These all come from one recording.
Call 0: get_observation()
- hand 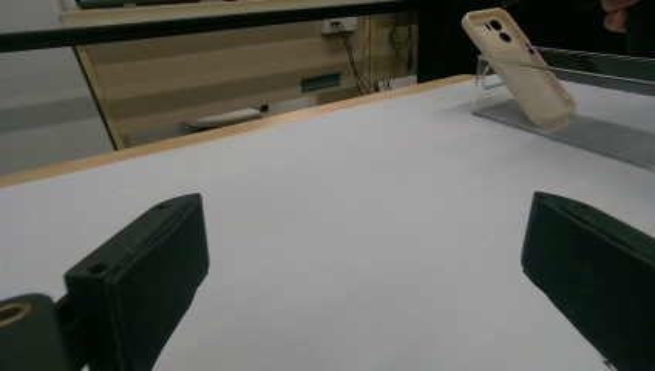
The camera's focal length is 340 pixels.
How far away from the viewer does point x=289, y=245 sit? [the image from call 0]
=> about 9.2 inches
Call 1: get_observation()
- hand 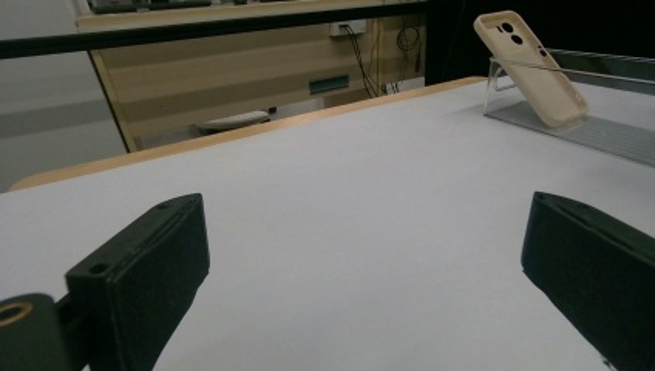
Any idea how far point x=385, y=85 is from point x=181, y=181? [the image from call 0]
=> about 62.5 inches
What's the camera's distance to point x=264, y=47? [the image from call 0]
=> about 55.2 inches
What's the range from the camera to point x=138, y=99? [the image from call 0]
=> about 50.0 inches
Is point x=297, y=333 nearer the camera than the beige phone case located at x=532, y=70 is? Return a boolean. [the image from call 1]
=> true
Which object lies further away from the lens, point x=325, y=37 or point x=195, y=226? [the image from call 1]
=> point x=325, y=37
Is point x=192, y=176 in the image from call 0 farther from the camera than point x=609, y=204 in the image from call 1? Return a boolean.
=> true
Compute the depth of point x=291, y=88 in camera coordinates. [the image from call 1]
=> about 60.3 inches
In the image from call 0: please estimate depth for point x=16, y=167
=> about 45.1 inches
